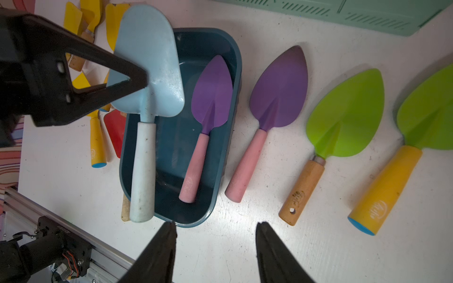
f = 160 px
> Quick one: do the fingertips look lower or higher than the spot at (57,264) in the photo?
In the photo, the fingertips appear higher than the spot at (57,264).
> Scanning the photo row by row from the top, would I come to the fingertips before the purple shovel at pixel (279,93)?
No.
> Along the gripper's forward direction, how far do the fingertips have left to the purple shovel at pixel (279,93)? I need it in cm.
It's 17.2 cm.
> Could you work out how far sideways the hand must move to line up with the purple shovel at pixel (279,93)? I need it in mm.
85 mm to the right, more or less.
